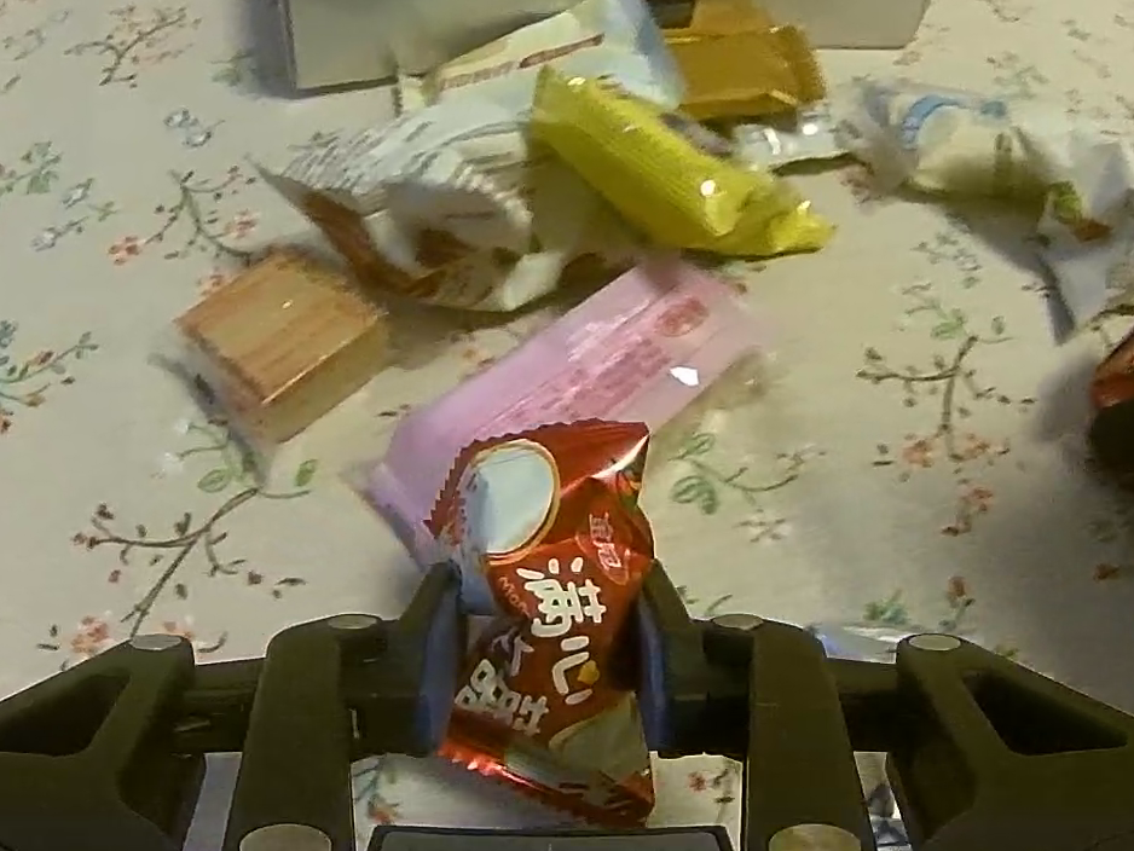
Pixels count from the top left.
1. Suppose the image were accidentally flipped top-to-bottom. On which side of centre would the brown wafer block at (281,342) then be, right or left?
Left
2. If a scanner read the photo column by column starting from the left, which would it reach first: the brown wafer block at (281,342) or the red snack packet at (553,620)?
The brown wafer block
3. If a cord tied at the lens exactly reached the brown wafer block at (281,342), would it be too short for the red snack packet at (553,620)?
No
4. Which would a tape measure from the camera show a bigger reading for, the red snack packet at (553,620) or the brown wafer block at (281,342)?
The brown wafer block
